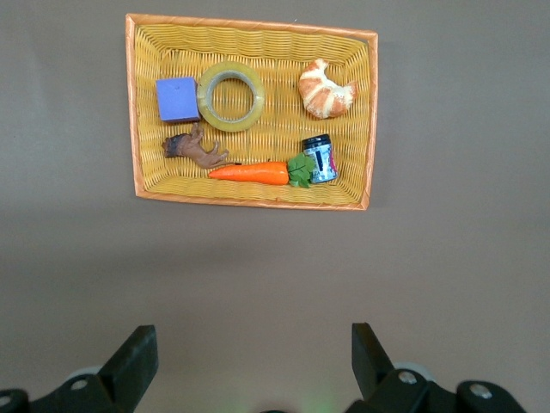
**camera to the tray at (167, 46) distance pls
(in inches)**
The tray at (167, 46) sits about 21.9 in away.

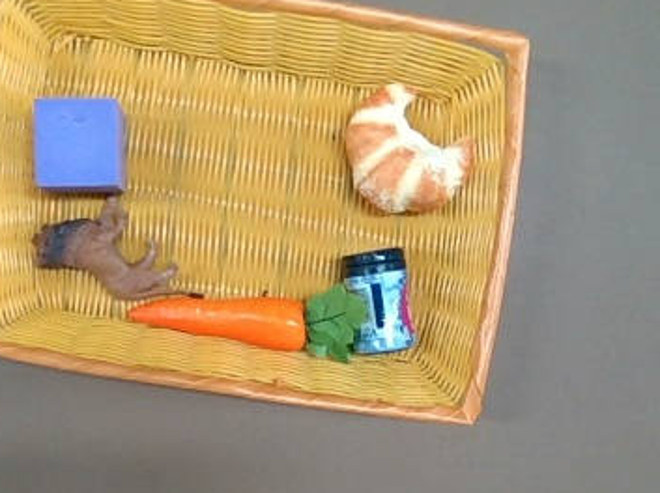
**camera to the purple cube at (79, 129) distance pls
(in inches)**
The purple cube at (79, 129) sits about 20.4 in away.

